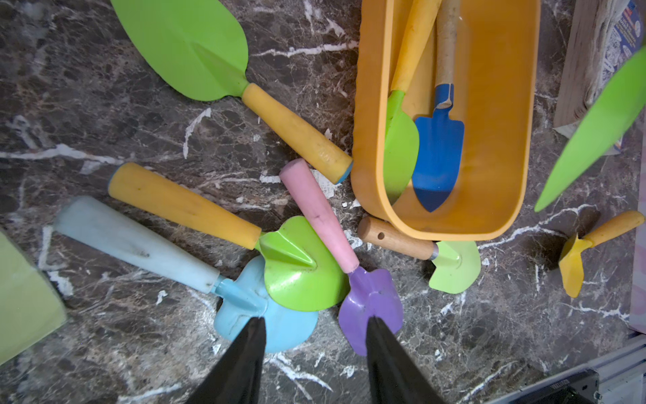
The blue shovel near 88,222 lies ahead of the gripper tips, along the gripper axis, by 60 mm.
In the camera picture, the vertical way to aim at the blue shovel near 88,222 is up.
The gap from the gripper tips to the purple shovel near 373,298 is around 131 mm.
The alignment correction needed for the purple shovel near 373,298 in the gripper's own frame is 54 mm right and 82 mm down.
